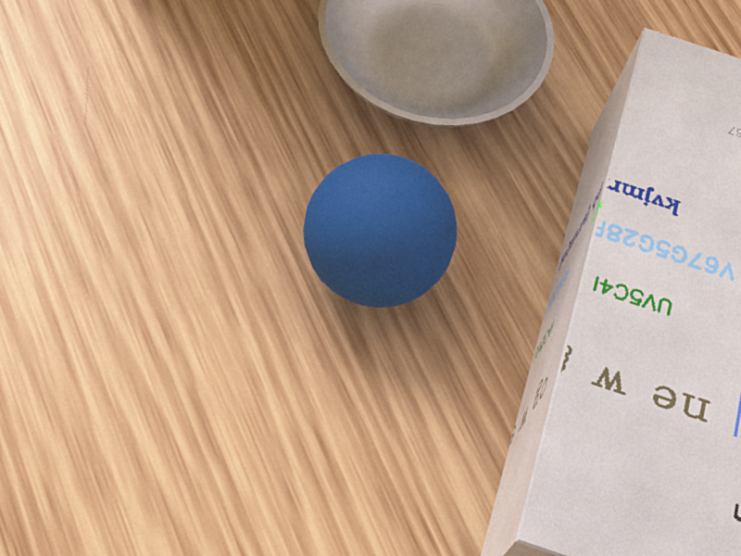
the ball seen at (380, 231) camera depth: 42.3 cm.
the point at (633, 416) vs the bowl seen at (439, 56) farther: The bowl seen at (439, 56).
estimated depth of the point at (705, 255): 41.7 cm.
